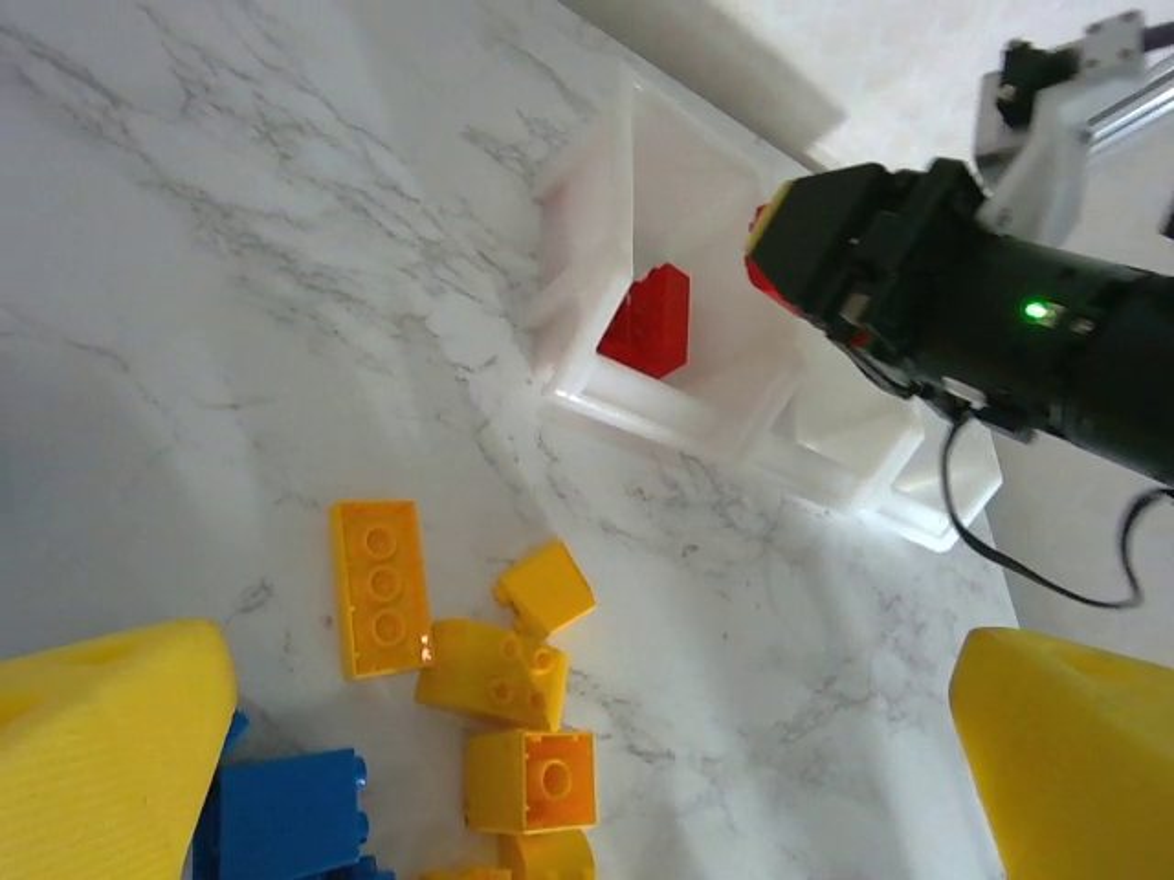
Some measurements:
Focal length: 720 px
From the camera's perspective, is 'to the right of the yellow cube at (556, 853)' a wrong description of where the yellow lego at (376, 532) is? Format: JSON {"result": "yes"}
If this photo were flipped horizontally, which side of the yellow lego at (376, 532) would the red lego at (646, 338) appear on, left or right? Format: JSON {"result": "left"}
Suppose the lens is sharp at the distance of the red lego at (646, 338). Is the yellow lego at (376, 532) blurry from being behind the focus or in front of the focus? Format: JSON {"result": "in front of the focus"}
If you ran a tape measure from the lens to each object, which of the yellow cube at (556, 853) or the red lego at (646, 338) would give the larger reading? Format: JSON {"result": "the red lego"}
